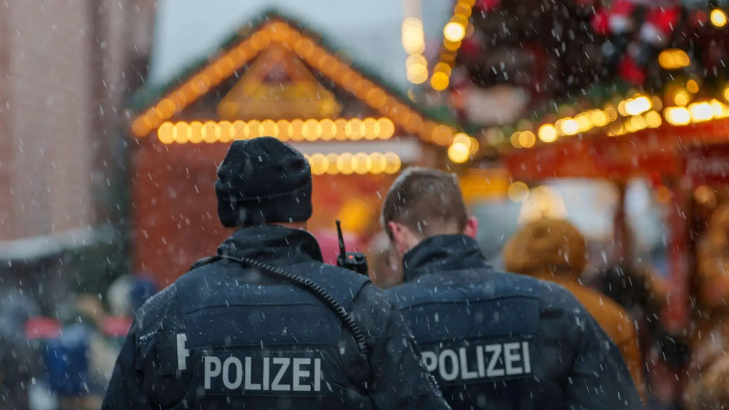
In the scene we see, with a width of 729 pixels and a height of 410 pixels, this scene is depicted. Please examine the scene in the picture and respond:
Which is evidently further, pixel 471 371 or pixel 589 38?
pixel 589 38

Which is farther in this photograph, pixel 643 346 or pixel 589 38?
pixel 589 38

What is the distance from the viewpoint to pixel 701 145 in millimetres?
7844

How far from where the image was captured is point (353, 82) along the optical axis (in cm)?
1232

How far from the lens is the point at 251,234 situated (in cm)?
256

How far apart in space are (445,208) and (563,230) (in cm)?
76

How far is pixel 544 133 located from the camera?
1141 centimetres

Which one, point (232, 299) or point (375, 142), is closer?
point (232, 299)

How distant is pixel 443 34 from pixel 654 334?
290 inches

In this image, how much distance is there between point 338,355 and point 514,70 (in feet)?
40.3

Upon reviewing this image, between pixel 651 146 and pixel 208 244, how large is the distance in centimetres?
617

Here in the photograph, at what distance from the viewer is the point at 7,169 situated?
43.4ft

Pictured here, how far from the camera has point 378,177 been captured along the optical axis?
1291 centimetres

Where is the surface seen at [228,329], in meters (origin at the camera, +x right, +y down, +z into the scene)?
(-0.36, 0.33, 2.51)

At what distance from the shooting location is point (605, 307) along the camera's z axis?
12.6 ft

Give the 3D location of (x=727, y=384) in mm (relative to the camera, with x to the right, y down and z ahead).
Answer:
(1045, 517, 2719)

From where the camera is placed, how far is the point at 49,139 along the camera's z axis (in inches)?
647

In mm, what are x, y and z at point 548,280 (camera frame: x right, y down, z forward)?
(713, 294, 3658)

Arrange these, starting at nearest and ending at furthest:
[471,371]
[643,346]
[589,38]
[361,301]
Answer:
1. [361,301]
2. [471,371]
3. [643,346]
4. [589,38]

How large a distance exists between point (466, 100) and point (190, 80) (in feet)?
25.7

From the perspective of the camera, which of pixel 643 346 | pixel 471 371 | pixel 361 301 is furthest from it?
pixel 643 346

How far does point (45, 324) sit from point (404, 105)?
646cm

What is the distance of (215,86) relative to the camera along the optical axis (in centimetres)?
1223
